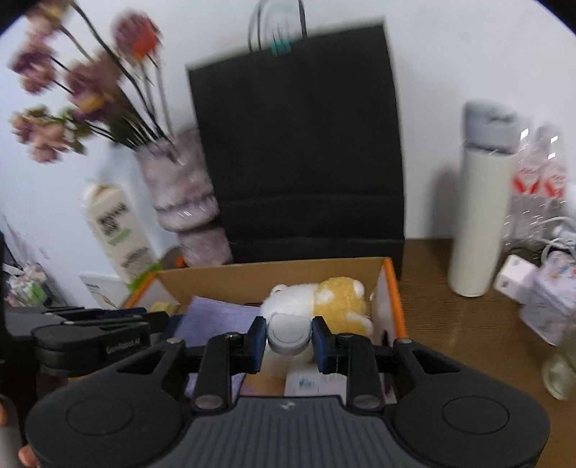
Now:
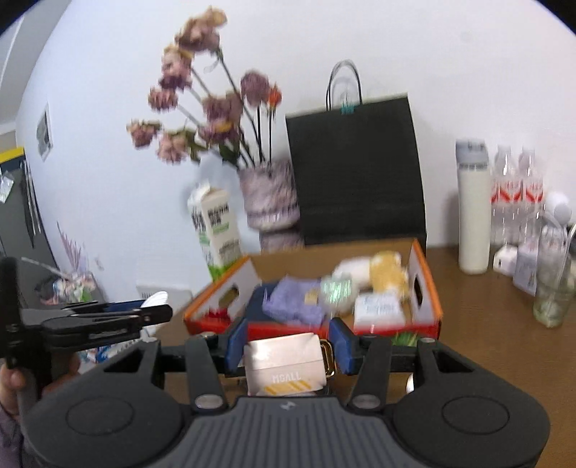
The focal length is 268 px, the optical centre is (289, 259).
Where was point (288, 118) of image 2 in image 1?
[190, 69]
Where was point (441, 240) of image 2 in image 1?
[422, 229]
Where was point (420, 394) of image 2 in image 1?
on the gripper
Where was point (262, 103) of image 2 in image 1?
[146, 56]
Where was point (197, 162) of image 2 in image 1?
[82, 151]
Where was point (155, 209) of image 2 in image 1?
[76, 197]
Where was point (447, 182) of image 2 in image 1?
[435, 154]
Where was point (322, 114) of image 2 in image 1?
[242, 58]
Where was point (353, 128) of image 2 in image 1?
[289, 76]
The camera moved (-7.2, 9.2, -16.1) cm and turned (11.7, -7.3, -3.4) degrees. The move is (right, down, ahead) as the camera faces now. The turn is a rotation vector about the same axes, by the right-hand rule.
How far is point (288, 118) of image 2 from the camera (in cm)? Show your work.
Same point in image 1: (190, 69)
Lens distortion: too large to triangulate
Depth by eye ≈ 48.1 cm
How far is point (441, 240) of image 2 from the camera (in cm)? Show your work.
Same point in image 1: (422, 229)
Lens distortion: too large to triangulate
Depth by eye ≈ 54.7 cm
